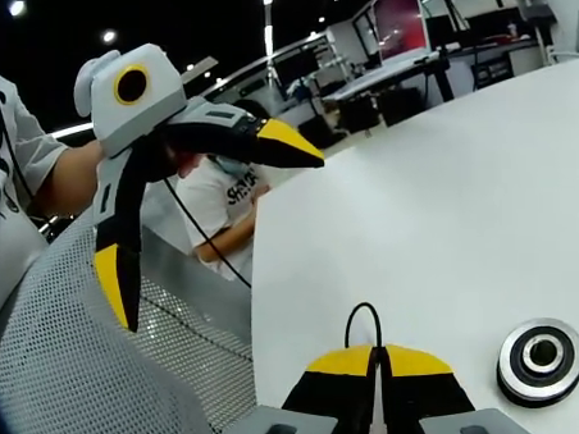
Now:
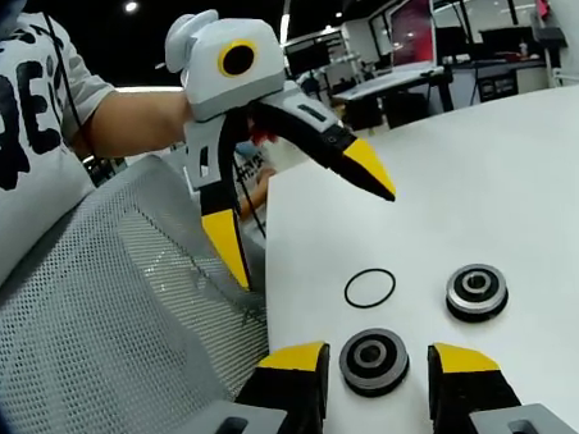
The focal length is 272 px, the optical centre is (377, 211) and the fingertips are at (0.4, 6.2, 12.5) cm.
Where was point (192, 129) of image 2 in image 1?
[104, 168]
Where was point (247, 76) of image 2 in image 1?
[146, 100]
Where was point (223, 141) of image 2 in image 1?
[128, 173]
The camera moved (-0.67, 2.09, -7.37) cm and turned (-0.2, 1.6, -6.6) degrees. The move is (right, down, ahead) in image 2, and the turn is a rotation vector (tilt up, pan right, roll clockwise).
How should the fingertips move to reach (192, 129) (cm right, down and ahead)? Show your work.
Match in image 1: (104, 168)
Lens distortion: too large to triangulate
Depth ≈ 15.8 cm
Right of the camera ≈ -13.4 cm
Down from the camera ≈ -5.9 cm
Offset = (right, down, depth) − fingertips = (-13.4, -5.9, 15.8) − (0.4, 6.2, 12.5) = (-13.8, -12.1, 3.3) cm
Would the fingertips close on that exact spot? no
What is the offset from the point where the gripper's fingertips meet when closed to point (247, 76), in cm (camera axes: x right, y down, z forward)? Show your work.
Match in image 1: (146, 100)
Lens distortion: too large to triangulate
Depth ≈ 15.5 cm
Right of the camera ≈ -8.9 cm
Down from the camera ≈ -9.3 cm
Offset = (right, down, depth) − fingertips = (-8.9, -9.3, 15.5) − (0.4, 6.2, 12.5) = (-9.3, -15.5, 3.0) cm
Would the fingertips close on that exact spot? no
